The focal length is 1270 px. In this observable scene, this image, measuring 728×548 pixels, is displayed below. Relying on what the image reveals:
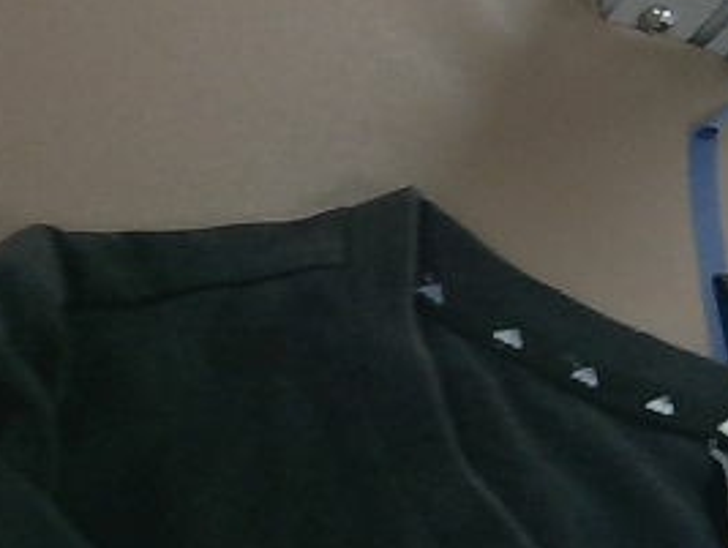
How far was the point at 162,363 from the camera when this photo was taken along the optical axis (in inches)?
9.66

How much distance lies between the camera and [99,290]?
0.810 feet

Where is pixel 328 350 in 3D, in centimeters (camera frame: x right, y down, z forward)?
(-0.7, 1.6, 26.1)

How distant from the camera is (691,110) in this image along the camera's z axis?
1.169 feet

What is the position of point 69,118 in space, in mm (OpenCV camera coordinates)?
(-62, -33, 268)

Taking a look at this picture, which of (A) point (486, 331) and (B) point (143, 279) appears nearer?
(B) point (143, 279)

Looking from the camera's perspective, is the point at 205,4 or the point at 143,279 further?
the point at 205,4

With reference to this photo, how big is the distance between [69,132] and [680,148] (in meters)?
0.17

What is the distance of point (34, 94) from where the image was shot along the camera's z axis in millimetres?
267

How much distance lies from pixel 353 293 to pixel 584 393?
0.201ft

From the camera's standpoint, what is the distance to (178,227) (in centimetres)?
26.7

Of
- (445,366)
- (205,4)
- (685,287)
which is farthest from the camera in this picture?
(685,287)

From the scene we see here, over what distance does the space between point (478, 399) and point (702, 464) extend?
0.193ft

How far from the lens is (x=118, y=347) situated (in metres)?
0.24

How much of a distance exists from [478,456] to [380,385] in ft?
0.09

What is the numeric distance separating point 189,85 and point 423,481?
0.10m

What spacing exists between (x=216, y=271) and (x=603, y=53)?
0.482 feet

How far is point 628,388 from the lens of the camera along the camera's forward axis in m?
0.29

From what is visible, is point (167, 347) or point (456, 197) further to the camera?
point (456, 197)

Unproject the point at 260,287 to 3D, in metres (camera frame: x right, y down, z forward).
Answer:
(-0.021, 0.003, 0.262)

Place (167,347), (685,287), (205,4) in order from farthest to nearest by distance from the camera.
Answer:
(685,287), (205,4), (167,347)

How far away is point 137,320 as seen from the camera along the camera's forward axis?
24.7 cm

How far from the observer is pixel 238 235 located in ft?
0.88
